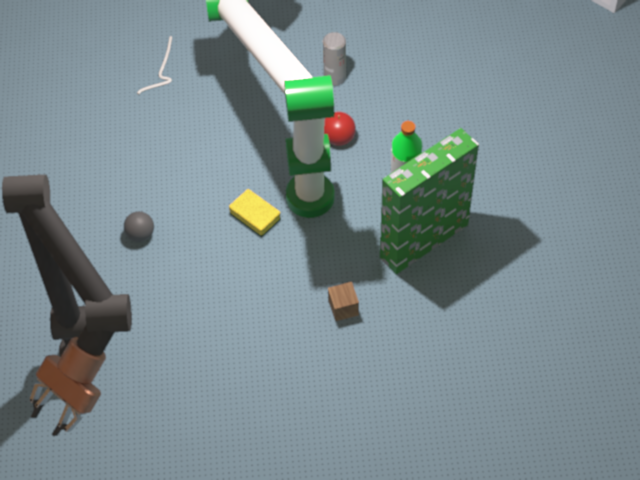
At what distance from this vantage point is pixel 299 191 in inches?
113.61

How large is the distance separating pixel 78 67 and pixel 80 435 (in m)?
0.968

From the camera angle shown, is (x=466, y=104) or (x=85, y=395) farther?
(x=466, y=104)

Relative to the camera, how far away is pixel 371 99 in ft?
10.180

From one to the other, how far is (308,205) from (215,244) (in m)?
0.220

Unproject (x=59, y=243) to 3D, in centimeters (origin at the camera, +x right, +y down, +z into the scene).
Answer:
(-44.1, 0.6, 224.6)

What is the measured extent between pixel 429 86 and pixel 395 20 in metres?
0.223

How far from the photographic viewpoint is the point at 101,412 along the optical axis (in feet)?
8.755

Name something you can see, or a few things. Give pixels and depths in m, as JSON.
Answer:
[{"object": "block", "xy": [343, 301], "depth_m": 2.740}, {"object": "sponge", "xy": [254, 212], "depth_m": 2.895}]

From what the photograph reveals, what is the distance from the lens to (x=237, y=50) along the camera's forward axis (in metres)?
3.194

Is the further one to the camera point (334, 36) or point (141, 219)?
point (334, 36)

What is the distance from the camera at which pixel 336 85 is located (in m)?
3.123

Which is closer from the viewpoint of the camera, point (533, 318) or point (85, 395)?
point (85, 395)

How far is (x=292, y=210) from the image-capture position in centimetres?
292.1

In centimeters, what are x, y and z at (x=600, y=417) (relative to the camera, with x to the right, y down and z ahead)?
(55.8, 35.3, 264.2)

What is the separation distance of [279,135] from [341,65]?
21.8 centimetres

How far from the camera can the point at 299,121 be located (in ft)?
8.473

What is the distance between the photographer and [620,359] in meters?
2.713
